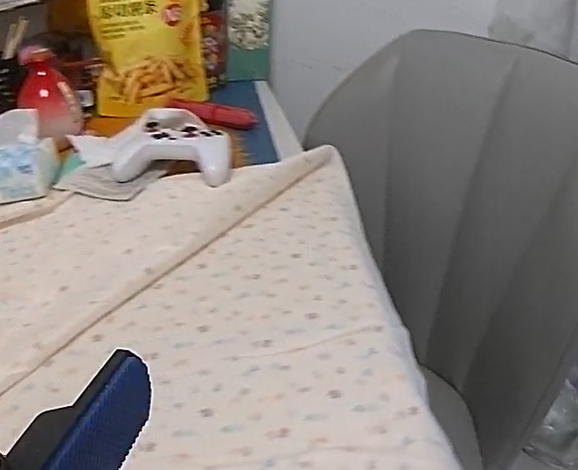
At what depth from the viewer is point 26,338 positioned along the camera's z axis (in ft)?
1.336

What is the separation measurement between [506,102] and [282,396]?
18.70 inches

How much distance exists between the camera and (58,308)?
17.55 inches

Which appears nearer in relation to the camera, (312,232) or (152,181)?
(312,232)

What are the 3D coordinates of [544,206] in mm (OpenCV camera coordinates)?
(290, -31, 566)

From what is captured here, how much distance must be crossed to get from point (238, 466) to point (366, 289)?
20.9 centimetres

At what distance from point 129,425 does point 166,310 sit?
356 millimetres

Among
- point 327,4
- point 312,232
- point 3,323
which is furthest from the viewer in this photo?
point 327,4

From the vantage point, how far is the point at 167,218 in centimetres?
53.4

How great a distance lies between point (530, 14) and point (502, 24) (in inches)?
2.76

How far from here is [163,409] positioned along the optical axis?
36.1 cm

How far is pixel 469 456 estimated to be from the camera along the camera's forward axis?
62.3 centimetres

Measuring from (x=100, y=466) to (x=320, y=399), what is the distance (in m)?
0.288

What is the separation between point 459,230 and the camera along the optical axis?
69.1 centimetres

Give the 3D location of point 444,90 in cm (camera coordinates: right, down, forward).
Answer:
(20.8, -19.5, 68.8)

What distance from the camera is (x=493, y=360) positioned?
0.637 meters

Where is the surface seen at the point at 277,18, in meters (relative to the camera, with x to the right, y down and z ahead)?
(-0.031, -0.435, 1.032)

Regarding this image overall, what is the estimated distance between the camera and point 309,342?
16.28 inches

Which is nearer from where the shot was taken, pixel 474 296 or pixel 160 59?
pixel 474 296

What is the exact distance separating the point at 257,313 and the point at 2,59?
0.723 metres

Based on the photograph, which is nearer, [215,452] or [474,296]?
[215,452]

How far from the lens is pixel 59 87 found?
719 mm

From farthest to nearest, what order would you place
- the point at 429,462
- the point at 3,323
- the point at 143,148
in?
the point at 143,148, the point at 3,323, the point at 429,462
